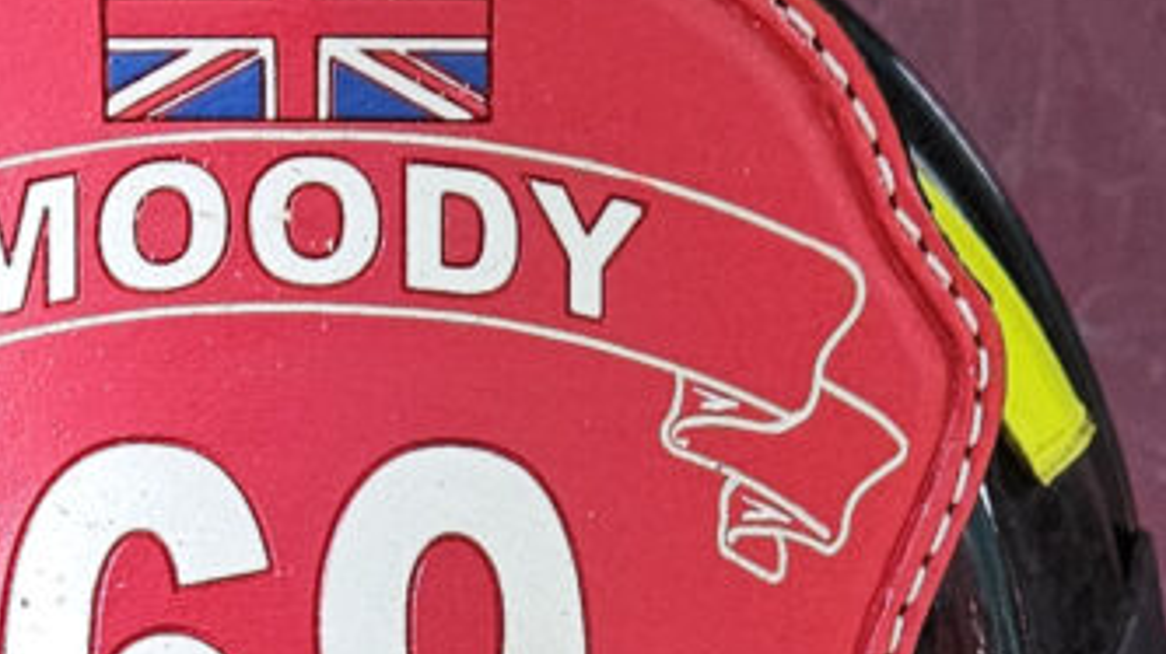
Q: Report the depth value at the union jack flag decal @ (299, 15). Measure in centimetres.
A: About 44.9 cm.
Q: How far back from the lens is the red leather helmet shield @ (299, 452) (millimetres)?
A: About 445 mm.
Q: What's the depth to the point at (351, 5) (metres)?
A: About 0.449 m.
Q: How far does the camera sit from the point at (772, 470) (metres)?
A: About 0.458 m.
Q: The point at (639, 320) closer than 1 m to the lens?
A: Yes.
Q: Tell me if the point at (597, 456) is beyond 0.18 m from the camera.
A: Yes.
